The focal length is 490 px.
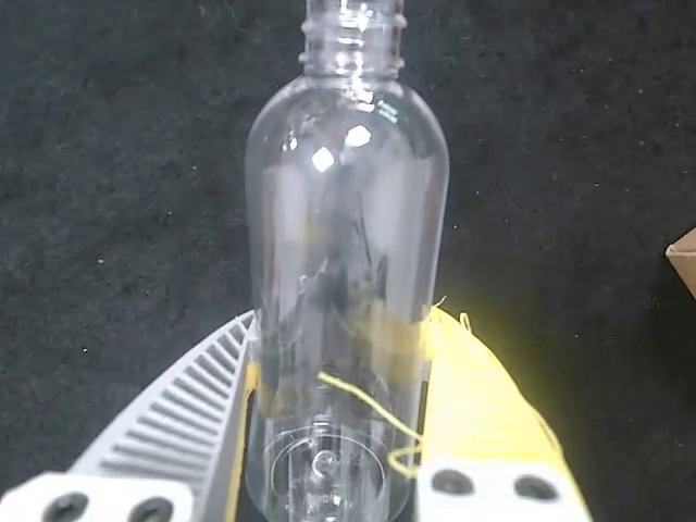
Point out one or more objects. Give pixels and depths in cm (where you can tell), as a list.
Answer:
- clear bottle [348, 208]
- cardboard box [684, 256]: 17.8 cm

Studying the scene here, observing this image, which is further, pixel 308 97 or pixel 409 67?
pixel 409 67

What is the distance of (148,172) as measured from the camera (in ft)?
0.582

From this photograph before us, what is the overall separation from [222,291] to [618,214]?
0.485ft

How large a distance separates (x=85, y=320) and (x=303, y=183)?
12.0 centimetres

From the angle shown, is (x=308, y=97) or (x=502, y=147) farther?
(x=502, y=147)

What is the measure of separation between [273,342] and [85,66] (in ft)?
0.438

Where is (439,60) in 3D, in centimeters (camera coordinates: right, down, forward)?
(3.8, -7.2, 18.1)

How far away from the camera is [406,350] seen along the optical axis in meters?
0.109

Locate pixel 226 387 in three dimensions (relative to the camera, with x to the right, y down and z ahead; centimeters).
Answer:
(-2.2, 2.6, 9.9)

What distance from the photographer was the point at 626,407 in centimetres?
18.2

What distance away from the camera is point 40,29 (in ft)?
0.583

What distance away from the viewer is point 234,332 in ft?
0.379

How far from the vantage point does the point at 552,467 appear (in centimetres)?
8.0

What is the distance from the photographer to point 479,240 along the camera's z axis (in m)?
0.181

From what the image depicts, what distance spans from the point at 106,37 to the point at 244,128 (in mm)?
59

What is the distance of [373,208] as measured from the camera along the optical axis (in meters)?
0.098
